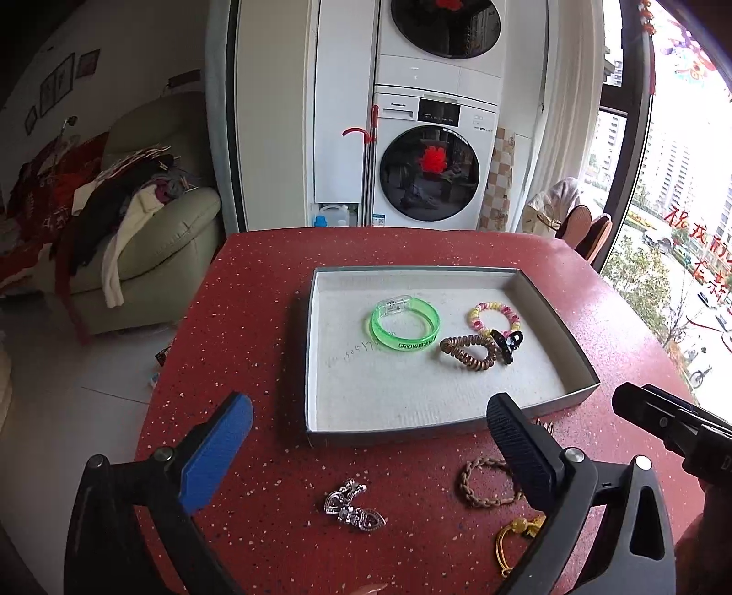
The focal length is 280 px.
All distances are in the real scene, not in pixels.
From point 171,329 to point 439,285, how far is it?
44.57 inches

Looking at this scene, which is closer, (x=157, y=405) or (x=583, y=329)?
(x=157, y=405)

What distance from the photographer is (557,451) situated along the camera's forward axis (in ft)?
0.213

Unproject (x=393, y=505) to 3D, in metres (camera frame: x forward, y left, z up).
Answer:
(0.176, -0.018, -0.143)

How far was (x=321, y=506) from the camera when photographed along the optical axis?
172 millimetres

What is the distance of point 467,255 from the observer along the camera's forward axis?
1.516 ft

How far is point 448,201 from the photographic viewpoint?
130.8 cm

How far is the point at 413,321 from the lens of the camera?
1.056 ft

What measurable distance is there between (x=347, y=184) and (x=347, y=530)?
54.19 inches

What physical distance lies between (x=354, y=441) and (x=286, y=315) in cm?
18.4

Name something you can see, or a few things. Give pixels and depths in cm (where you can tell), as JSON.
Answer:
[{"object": "silver brooch", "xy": [349, 514], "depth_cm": 16.4}, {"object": "tray", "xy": [316, 366]}]

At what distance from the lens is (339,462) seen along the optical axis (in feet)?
0.660

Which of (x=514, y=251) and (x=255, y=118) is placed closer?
(x=514, y=251)

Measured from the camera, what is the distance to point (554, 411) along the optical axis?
233 millimetres

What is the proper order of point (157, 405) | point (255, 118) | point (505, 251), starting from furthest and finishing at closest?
point (255, 118) > point (505, 251) > point (157, 405)

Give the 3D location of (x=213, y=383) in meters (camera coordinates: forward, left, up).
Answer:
(0.248, 0.158, -0.071)

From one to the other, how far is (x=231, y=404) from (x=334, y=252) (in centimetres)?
37.3

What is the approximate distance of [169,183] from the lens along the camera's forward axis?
0.805m
